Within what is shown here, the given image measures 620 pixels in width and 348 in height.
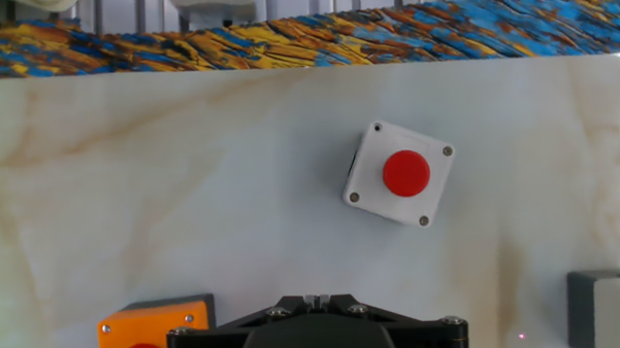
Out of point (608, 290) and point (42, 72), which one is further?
point (42, 72)

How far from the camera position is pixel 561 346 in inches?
16.96

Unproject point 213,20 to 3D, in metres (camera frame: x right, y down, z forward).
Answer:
(-0.090, -0.143, 0.440)

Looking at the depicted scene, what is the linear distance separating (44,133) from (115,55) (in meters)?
0.098

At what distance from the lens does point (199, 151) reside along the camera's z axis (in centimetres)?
43.6

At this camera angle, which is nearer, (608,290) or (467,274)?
(608,290)

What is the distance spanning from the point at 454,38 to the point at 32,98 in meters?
0.396

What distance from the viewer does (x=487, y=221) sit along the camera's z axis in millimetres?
435

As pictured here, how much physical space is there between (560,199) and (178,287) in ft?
1.201

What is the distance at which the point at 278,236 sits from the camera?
43.4cm

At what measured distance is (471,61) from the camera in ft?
1.443

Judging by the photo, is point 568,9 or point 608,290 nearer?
point 608,290

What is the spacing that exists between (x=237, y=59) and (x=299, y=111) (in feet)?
0.248

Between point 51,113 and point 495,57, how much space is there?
0.417 m

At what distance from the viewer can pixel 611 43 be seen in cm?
43.9

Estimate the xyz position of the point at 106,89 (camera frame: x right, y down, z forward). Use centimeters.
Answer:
(-18.7, -7.8, 43.8)

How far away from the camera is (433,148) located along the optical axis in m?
0.368

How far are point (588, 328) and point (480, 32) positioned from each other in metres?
0.284

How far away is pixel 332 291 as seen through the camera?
1.415ft

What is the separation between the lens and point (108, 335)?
0.366m

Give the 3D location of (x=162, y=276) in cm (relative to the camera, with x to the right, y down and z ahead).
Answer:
(-13.6, 9.5, 43.2)
